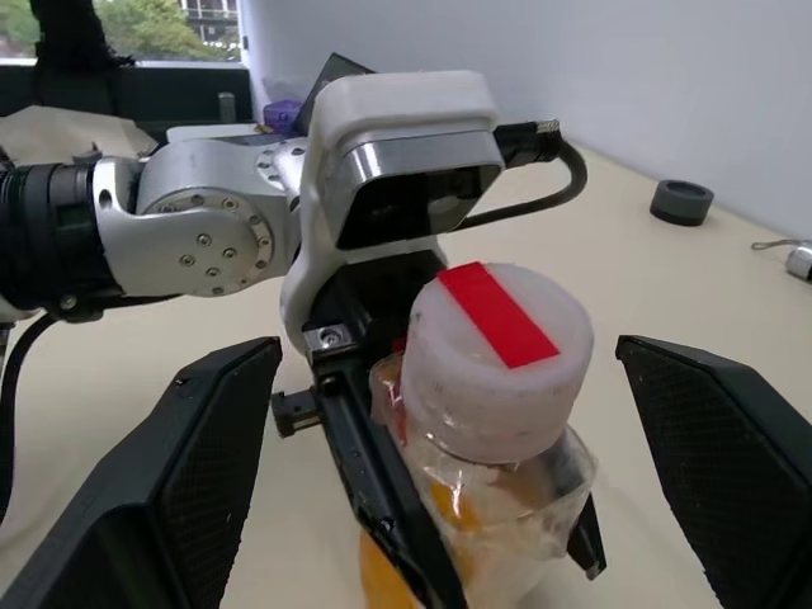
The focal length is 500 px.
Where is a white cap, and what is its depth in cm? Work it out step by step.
Location: (489, 411)
Edge pixels: (409, 335), (578, 391)
Size in pixels = √((578 − 409)² + (391 − 335)²) = 178 px
True size ≈ 3.9 cm
Distance = focal length × true size / size in pixels = 500 × 3.9 / 178 = 11.0 cm
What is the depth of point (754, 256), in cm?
54.9
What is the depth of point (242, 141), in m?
0.218
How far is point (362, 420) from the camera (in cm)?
13.8
